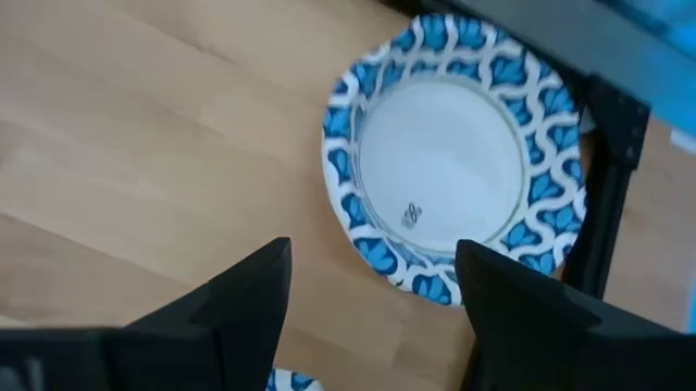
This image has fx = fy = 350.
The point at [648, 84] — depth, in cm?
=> 29.7
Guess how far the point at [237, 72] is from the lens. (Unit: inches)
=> 9.5
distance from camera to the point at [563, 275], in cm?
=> 25.0
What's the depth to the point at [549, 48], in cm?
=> 28.4
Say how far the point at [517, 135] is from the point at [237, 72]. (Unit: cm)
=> 20.5
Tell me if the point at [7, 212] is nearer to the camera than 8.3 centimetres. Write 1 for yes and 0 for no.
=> 0
